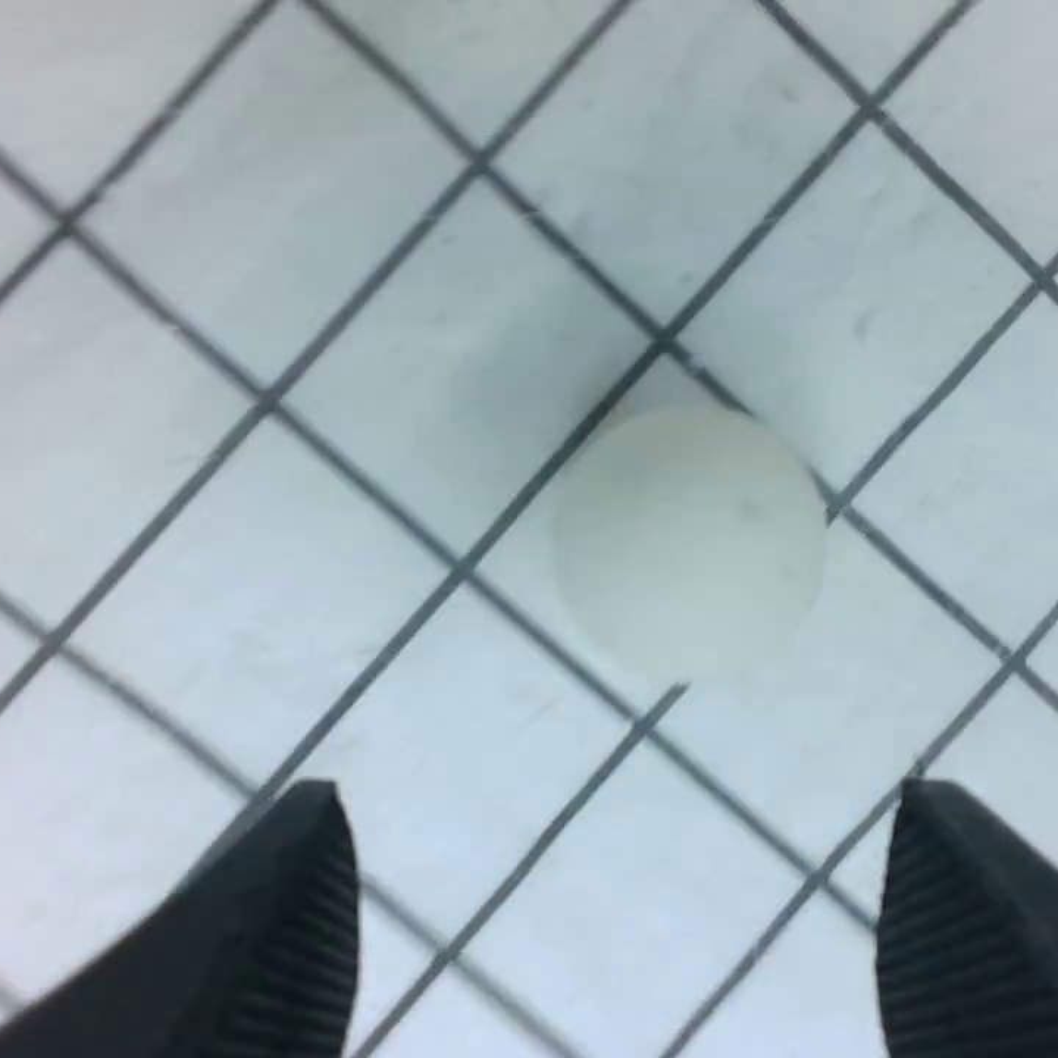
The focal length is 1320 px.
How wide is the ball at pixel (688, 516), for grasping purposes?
43 millimetres, roughly.
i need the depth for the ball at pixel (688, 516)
Roughly 208 millimetres from the viewpoint.
